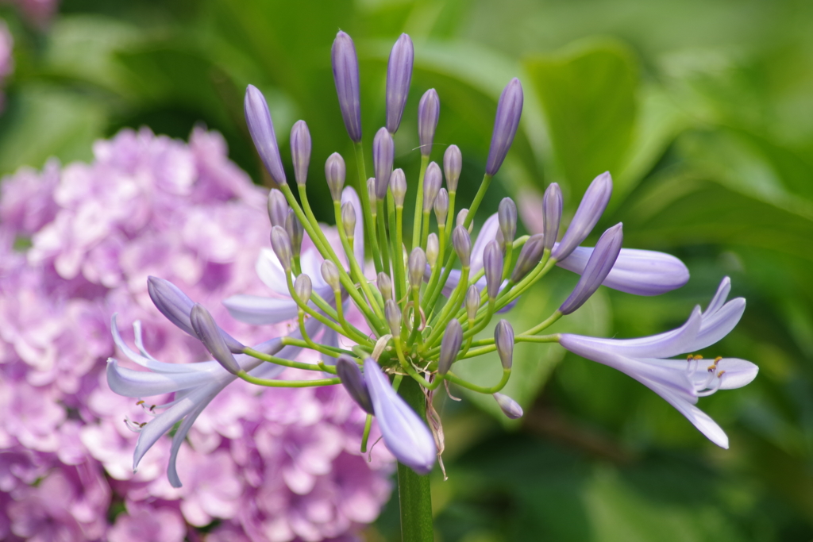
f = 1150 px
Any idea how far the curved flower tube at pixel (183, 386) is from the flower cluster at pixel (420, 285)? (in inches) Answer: 2.2 inches.
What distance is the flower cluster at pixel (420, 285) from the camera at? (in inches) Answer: 9.8 inches.
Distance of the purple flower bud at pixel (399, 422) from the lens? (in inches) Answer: 8.8 inches.
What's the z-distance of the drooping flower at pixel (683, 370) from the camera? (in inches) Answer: 9.8 inches.
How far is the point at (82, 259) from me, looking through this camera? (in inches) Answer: 13.7 inches.
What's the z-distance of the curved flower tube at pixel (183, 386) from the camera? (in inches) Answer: 10.0 inches.
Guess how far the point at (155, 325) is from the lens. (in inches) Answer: 13.2 inches.
